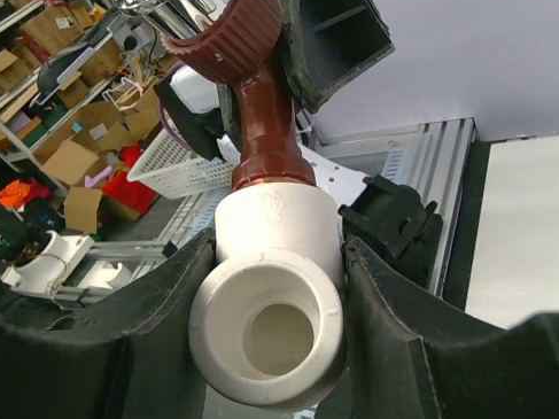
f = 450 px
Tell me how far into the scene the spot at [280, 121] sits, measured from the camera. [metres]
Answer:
It's about 0.145 m away.
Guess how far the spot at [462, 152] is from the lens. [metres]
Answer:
Roughly 0.667 m.
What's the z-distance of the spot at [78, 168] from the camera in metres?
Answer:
That's 2.656 m.
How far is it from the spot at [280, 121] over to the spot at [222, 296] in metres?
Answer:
Approximately 0.064 m.
